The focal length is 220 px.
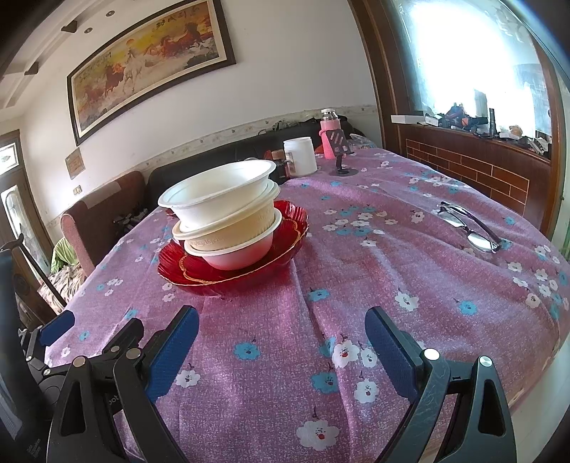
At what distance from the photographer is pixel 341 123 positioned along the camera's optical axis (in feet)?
5.048

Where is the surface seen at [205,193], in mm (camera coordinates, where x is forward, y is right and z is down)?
(276, -101, -70)

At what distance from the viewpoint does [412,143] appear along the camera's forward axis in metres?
1.156

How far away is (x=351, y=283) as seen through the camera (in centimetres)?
22.0

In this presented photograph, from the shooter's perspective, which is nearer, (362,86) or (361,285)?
(361,285)

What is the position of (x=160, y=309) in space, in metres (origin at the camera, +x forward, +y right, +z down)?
(0.238, -0.152, 0.080)

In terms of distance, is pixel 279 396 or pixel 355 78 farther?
pixel 355 78

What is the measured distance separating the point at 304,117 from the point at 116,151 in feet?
6.140

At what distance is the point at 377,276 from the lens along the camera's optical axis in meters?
0.218

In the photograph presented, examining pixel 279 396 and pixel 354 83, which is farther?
pixel 354 83

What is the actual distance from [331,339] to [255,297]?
102 mm

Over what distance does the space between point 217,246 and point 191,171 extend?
166.5 centimetres

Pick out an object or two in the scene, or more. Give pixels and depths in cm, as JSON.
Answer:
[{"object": "purple flowered cloth", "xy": [356, 249], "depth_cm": 26.8}, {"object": "beige bowl", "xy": [235, 228], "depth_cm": 22.2}, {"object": "pink bottle", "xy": [329, 124], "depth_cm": 64.8}, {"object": "white bowl", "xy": [221, 192], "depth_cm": 19.8}, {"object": "white mug", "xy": [300, 155], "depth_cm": 58.2}, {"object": "phone stand", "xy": [340, 156], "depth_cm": 55.3}]

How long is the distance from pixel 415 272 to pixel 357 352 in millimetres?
124

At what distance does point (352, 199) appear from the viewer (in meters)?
0.399

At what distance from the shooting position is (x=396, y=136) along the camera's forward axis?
1422 mm

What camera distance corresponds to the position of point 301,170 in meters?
0.604

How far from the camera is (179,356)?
0.086 metres
